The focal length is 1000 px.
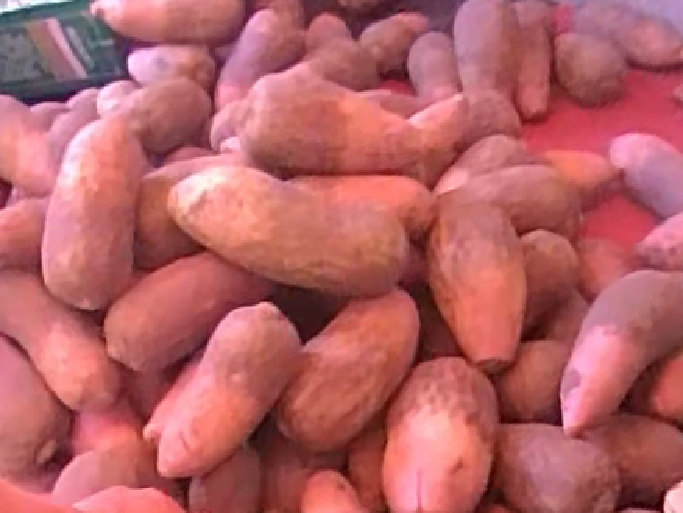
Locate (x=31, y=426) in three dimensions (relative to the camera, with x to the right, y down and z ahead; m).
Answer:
(-0.242, 0.133, 0.774)

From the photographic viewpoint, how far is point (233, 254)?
77.7cm

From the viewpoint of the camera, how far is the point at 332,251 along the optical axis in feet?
2.53

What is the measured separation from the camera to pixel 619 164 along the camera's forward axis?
1.12 m

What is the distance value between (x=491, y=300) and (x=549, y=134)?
0.44 meters

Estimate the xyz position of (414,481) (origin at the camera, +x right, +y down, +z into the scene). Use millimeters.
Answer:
(52, 162, 732)

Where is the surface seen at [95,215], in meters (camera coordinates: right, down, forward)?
(-0.189, -0.031, 0.760)

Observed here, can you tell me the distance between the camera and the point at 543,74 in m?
1.24

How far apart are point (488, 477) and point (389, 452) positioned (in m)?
0.08

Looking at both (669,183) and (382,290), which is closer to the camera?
(382,290)

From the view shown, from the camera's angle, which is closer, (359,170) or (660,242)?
(359,170)

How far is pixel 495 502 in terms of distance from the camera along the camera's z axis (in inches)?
31.10

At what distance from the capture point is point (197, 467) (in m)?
0.73

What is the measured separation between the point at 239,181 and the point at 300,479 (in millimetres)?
241

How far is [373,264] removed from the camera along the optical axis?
78.0 centimetres

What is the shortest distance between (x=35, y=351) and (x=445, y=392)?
0.32 m

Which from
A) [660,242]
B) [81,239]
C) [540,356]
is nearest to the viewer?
[81,239]

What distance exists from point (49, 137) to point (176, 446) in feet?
1.20

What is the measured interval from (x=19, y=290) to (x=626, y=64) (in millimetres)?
789

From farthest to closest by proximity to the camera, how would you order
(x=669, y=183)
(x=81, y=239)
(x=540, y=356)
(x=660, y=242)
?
(x=669, y=183)
(x=660, y=242)
(x=540, y=356)
(x=81, y=239)

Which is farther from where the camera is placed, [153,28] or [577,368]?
[153,28]

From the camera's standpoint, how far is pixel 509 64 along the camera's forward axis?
1.23m

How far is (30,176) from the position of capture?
95.4 centimetres
